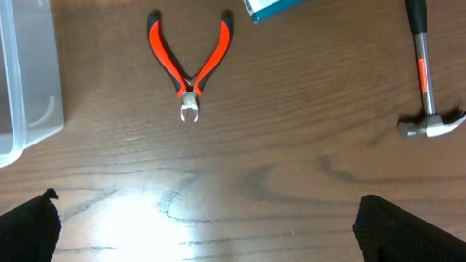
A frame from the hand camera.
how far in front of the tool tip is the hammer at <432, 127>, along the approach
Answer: Approx. 0.194 metres.
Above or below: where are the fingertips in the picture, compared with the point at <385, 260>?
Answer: Above.
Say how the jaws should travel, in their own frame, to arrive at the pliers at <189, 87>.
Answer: Left 0.016 metres / down 0.040 metres / forward 0.217 metres.
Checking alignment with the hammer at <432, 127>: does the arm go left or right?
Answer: Right.
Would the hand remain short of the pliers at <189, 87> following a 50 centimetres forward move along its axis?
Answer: No.
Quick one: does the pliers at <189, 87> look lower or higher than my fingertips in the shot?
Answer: Higher.
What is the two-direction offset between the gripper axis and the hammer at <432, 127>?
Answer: Right 0.220 metres / down 0.072 metres.
